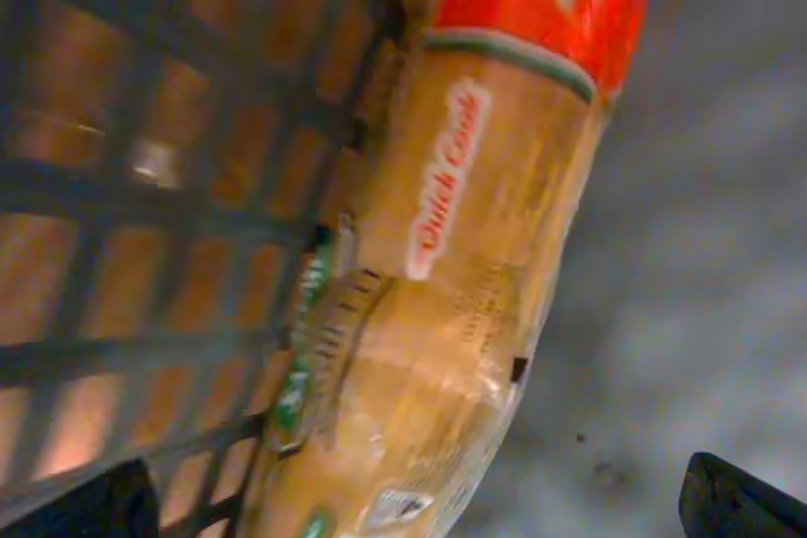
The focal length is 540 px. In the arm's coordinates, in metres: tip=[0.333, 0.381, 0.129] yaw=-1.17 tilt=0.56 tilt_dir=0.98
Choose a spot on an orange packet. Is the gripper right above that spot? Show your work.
Orange packet: at (454, 296)
Spot straight below the gripper: (491, 414)
Error right in the image ≈ -0.009 m
Error up in the image ≈ 0.034 m
Image right, in the arm's axes = (cos(yaw), sin(yaw)) = (cos(-1.17), sin(-1.17)) = (0.390, -0.921)
Image up, in the arm's axes = (-sin(yaw), cos(yaw)) = (0.921, 0.390)
Move = error right × image right + error up × image up = -0.009 × (0.390, -0.921) + 0.034 × (0.921, 0.390) = (0.028, 0.022) m
Target = tip + move = (0.333, 0.381) + (0.028, 0.022) = (0.361, 0.403) m
Distance to move = √(0.028² + 0.022²) = 0.036 m
Lined up (within 0.02 m)? 0.036 ≥ 0.02, so no
